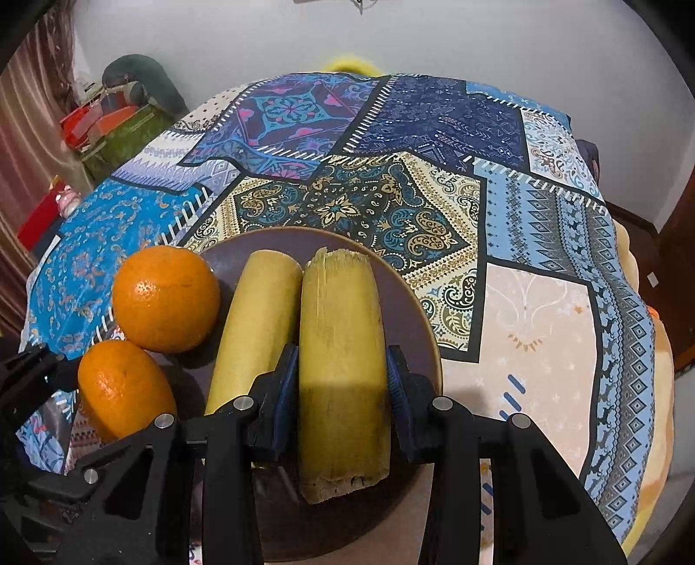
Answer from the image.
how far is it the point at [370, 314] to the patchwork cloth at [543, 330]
11.9 centimetres

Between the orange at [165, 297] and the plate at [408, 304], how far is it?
12.0 centimetres

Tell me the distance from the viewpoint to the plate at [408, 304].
13.3 centimetres

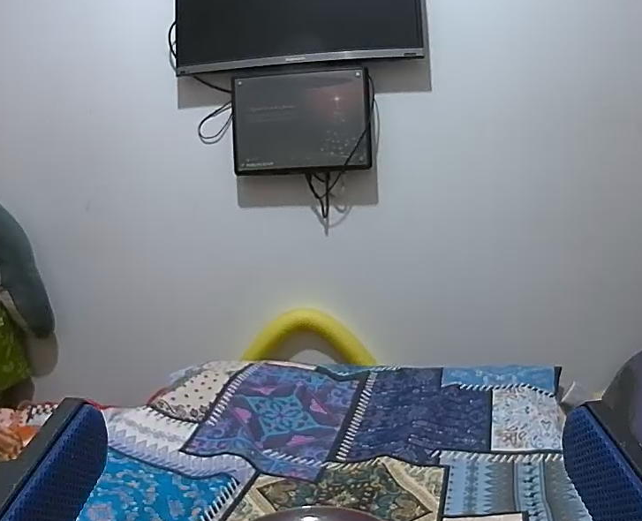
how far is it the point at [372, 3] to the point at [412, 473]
126.7 centimetres

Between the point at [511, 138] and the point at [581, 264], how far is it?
44.2 centimetres

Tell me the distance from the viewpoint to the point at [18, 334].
171.2 centimetres

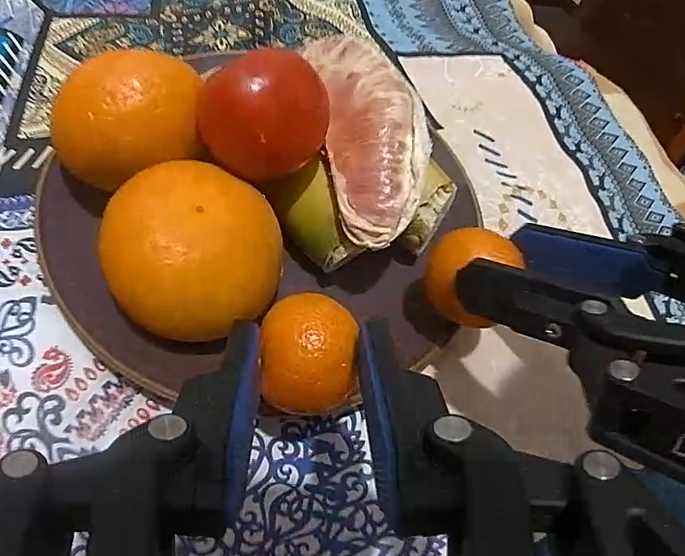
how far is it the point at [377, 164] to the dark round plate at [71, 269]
12.2 centimetres

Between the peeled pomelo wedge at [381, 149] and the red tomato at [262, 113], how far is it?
4.8 centimetres

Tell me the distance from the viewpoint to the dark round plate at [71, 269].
16.6 centimetres

